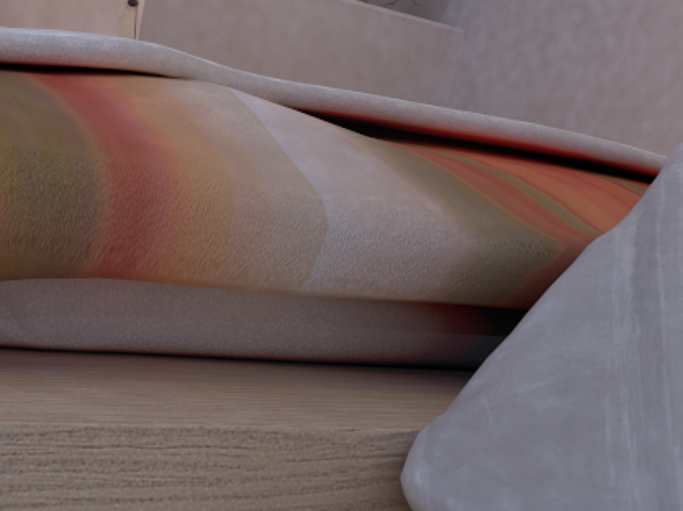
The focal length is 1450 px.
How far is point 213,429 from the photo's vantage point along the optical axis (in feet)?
1.95

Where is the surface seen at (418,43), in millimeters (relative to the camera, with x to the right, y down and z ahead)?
(246, -677, 4600)

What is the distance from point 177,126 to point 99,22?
3170mm

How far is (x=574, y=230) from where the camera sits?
835 millimetres

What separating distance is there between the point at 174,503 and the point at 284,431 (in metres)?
0.06

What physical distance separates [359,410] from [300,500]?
0.24 ft

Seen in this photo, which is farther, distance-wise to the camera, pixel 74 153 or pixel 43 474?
pixel 74 153

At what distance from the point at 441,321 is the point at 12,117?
0.97 feet

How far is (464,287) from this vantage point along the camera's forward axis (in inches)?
30.9

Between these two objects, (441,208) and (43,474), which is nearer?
(43,474)

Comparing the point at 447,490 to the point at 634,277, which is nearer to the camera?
the point at 447,490

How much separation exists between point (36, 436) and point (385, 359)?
12.4 inches

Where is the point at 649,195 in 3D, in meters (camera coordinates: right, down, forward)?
(0.19, -0.04, 0.88)

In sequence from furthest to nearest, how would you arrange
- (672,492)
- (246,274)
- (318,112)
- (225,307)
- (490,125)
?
(490,125) > (318,112) > (225,307) > (246,274) > (672,492)

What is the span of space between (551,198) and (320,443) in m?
0.29

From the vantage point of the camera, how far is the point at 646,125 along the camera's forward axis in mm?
4092

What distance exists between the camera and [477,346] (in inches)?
34.1

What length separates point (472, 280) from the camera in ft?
2.58

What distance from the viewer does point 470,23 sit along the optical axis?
4.69 meters

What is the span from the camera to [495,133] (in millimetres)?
996

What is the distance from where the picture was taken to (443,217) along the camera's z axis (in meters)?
0.77

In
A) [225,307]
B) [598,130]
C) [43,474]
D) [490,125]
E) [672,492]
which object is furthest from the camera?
[598,130]

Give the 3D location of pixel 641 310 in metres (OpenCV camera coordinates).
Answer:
(0.15, 0.03, 0.71)
